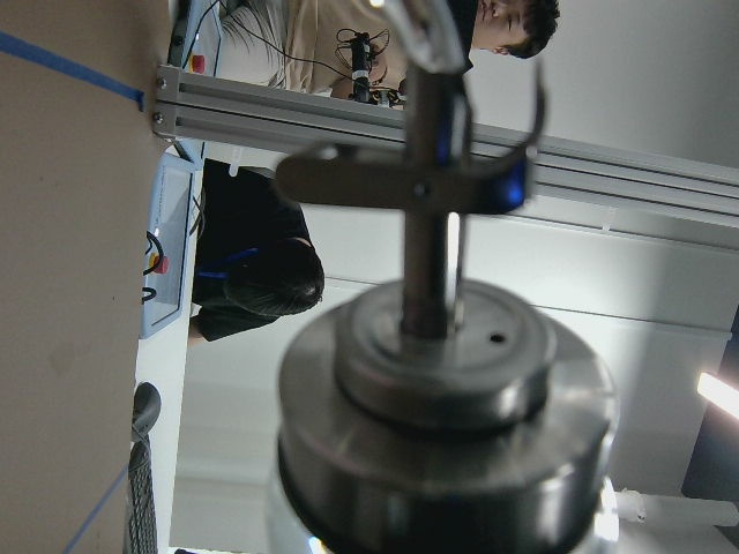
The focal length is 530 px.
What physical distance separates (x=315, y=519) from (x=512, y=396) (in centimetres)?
6.0

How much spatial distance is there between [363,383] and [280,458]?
3.5cm

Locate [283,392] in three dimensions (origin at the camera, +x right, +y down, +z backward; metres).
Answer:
(-0.024, 0.033, -0.149)

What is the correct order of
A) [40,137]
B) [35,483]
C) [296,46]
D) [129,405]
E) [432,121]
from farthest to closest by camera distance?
1. [296,46]
2. [129,405]
3. [35,483]
4. [40,137]
5. [432,121]

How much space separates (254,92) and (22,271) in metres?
0.28

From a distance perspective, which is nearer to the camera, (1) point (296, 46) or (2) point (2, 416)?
(2) point (2, 416)

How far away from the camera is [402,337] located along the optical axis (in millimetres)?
149

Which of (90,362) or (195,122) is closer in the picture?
(90,362)

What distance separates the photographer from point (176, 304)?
1.01m

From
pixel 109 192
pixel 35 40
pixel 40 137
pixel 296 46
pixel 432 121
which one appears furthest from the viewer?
pixel 296 46

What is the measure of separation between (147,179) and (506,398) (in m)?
0.49

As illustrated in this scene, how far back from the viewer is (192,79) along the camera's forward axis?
513mm

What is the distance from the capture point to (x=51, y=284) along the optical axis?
373 mm

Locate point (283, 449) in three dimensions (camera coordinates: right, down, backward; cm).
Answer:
(-2.4, 4.8, -14.7)

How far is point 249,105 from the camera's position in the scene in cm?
52.1

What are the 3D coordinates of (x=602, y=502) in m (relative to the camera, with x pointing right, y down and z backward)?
(0.064, 0.063, -0.148)

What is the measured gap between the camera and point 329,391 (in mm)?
146

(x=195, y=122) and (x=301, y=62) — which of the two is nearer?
(x=195, y=122)

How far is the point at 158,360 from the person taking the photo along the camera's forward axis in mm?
1039

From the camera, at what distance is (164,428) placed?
3.792ft

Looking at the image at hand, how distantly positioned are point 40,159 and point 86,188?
0.234ft

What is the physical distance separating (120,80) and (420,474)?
1.433 feet

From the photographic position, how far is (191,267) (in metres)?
1.19
